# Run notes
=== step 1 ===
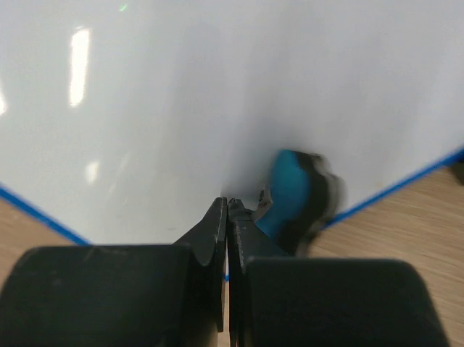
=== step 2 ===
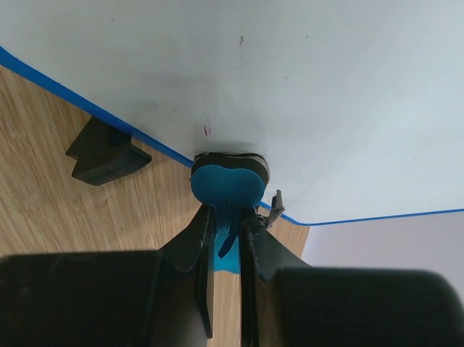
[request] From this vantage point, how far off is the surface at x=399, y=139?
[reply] approx. 5.1 inches
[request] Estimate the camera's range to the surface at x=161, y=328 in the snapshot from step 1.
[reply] approx. 1.2 inches
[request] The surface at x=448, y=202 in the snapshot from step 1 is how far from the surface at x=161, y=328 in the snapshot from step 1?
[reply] approx. 8.6 inches
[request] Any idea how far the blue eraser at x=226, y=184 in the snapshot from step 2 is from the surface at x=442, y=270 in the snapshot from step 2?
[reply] approx. 13.8 inches
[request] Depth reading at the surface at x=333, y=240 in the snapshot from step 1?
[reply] approx. 7.9 inches
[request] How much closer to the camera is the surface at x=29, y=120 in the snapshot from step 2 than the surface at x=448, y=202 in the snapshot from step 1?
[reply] 3.1 inches
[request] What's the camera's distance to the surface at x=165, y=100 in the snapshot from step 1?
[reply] approx. 6.2 inches
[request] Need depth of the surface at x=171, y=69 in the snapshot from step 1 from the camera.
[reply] approx. 5.9 inches
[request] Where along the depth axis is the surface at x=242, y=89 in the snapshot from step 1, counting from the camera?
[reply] approx. 6.0 inches
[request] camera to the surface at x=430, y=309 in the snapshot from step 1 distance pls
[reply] approx. 1.3 inches
